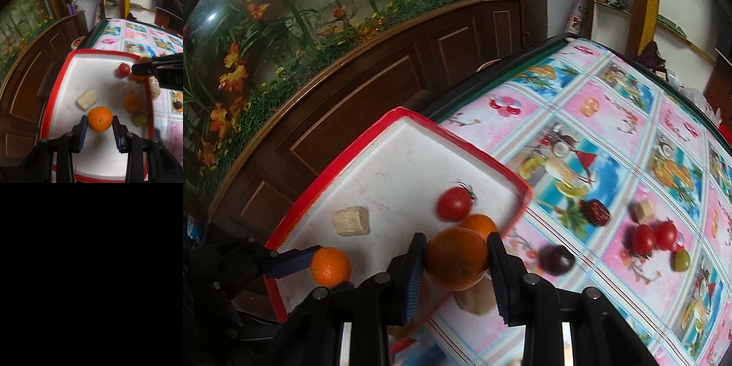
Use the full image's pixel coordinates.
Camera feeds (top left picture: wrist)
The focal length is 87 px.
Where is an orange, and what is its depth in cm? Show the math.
Position in the image: (99, 119)
Endpoints: (87, 122), (112, 115)
Span in the image = sqrt((112 - 87)^2 + (122 - 115)^2) = 26 px
Physical span ≈ 3.3 cm
Depth = focal length * physical span / span in the image = 87 * 3.3 / 26 = 11.0 cm
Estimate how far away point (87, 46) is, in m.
0.270
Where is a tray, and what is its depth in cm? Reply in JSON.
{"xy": [55, 90], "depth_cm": 16.9}
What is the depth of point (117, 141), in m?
0.073
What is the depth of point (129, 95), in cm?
15.0
